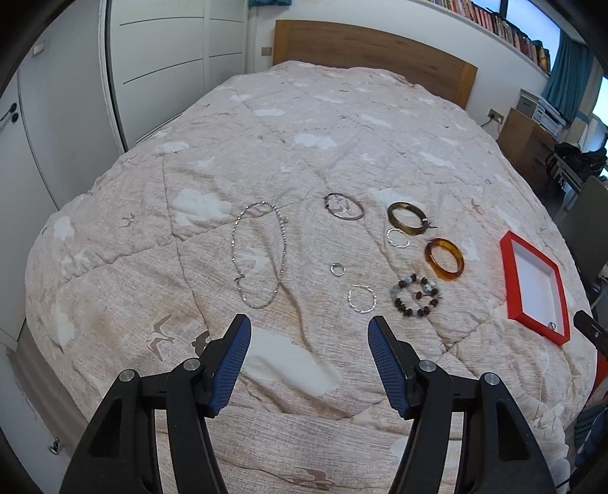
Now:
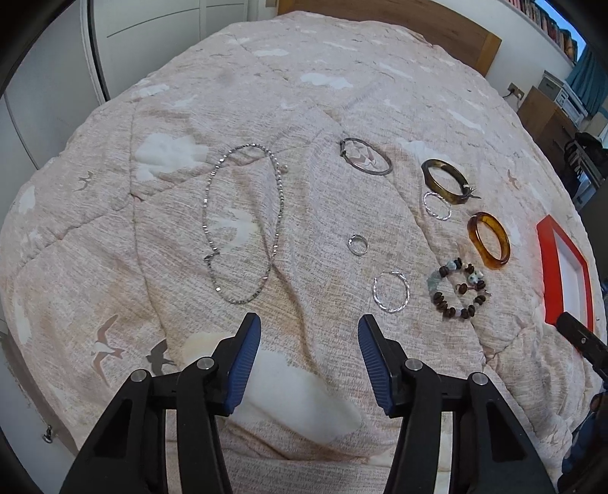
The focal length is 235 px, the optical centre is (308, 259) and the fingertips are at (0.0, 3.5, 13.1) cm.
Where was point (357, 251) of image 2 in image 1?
[337, 274]
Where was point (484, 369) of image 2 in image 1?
[444, 355]
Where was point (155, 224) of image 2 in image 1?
[198, 256]
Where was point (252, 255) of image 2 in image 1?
[266, 277]
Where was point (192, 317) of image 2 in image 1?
[227, 315]
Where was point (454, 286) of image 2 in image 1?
[411, 294]
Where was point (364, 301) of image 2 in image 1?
[341, 305]
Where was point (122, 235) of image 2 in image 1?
[171, 263]
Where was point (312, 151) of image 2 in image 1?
[304, 206]
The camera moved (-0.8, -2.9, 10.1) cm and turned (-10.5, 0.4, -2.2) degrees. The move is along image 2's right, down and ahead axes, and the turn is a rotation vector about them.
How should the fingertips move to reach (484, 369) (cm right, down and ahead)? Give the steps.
In image 1: (444, 355)
Lens distortion: too large to triangulate
Depth by eye: about 16.6 cm
Right of the camera: about 17.6 cm
Down from the camera: about 11.1 cm
Offset = (right, down, depth) - fingertips = (17.6, 11.1, 16.6) - (0.0, 3.5, 13.1) = (17.6, 7.6, 3.5) cm
Would closing now pinch that exact spot? no
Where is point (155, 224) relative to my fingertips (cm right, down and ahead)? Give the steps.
In image 1: (198, 256)
Lens distortion: too large to triangulate
Depth by eye: about 18.5 cm
Right of the camera: about -14.5 cm
Down from the camera: about -3.3 cm
Offset = (right, down, depth) - fingertips = (-14.5, -3.3, 18.5) - (0.0, 3.5, 13.1) = (-14.5, -6.8, 5.4) cm
Would closing now pinch that exact spot? no
